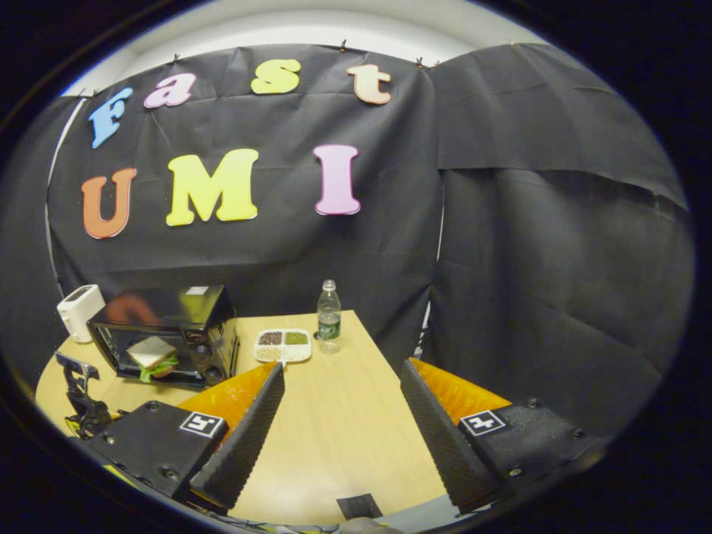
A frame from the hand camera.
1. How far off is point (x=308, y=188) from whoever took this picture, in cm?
76.7
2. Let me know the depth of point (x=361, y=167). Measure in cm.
78.8
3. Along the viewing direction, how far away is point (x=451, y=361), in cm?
84.2
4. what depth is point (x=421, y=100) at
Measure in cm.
77.2
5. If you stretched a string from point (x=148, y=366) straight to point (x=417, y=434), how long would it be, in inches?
22.6
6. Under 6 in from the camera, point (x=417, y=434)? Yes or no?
no
